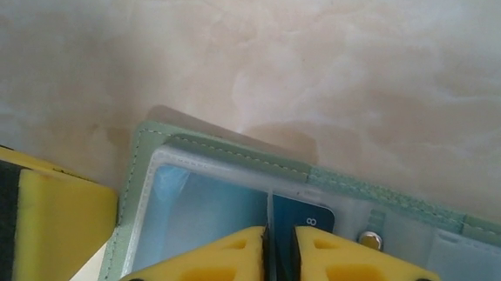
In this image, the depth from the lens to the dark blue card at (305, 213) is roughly 10 centimetres.
